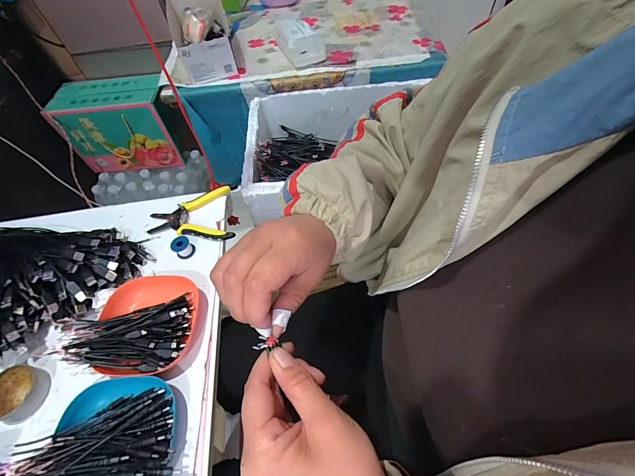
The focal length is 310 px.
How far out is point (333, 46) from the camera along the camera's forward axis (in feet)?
2.720

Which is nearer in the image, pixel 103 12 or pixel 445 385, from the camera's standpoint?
pixel 445 385

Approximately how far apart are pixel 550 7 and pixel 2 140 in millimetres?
1037

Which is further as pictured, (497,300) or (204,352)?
(204,352)

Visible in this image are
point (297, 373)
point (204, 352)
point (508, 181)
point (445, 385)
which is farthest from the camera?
point (204, 352)

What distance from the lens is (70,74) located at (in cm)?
93.9

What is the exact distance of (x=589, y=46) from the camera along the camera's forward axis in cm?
17.9

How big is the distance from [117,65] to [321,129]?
653 mm

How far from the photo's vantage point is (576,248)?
17.4cm

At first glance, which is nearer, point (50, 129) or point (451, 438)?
point (451, 438)

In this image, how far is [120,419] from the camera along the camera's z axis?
0.366 m

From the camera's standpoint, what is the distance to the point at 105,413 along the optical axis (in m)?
0.377

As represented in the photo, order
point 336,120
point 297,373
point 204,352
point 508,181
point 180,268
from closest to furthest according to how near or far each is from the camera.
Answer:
point 508,181 < point 297,373 < point 204,352 < point 180,268 < point 336,120

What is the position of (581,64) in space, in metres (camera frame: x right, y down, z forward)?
(0.138, -0.090, 0.163)

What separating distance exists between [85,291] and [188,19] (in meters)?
0.714

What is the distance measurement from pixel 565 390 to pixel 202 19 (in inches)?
38.46

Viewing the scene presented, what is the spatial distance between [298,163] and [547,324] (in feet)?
1.810

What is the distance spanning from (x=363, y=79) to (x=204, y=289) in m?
0.632

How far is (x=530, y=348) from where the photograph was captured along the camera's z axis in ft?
0.615

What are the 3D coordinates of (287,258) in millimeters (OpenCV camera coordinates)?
(-21, 14, 217)

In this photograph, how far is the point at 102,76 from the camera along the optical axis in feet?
3.160

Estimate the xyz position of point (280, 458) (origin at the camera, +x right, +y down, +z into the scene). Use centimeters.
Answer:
(-2.0, 12.3, 17.4)

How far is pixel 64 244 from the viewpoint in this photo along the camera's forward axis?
487 mm
